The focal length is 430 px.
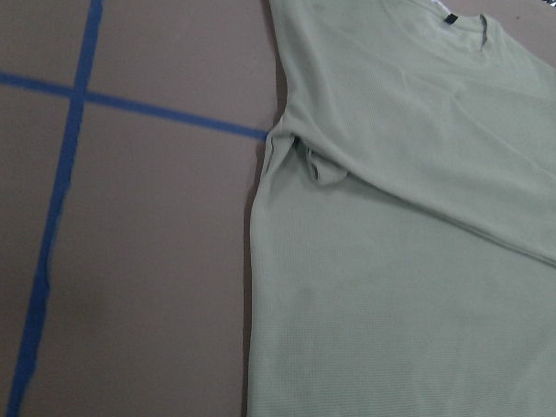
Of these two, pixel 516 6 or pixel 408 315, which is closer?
pixel 408 315

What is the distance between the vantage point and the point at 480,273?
1.398ft

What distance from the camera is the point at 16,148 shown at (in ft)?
0.92

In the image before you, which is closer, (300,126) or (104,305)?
(104,305)

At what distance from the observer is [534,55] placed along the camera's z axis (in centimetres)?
63.9

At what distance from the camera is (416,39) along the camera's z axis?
518 millimetres

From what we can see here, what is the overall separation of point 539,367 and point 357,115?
0.31m

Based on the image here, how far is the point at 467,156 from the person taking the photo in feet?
1.56

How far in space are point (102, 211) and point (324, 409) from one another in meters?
0.21

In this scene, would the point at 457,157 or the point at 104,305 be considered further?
the point at 457,157

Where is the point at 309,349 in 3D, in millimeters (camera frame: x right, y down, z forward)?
(23, 106, 318)

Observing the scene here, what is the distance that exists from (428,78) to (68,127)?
39.2 centimetres

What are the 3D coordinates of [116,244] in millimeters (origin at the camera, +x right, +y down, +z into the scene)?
(-108, 24, 286)

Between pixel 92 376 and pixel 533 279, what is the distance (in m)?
0.44

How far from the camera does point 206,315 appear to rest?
295 millimetres

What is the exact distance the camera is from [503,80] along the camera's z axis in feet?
1.89

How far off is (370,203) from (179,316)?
0.661 feet

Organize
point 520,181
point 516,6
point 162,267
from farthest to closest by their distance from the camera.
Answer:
point 516,6 → point 520,181 → point 162,267

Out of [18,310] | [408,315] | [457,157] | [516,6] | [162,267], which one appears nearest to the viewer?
[18,310]

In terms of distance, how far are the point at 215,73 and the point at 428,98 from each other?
0.824 feet

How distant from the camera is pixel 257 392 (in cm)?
29.1

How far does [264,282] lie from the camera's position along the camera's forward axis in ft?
1.05

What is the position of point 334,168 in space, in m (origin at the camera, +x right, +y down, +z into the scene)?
(0.051, -0.036, 0.380)
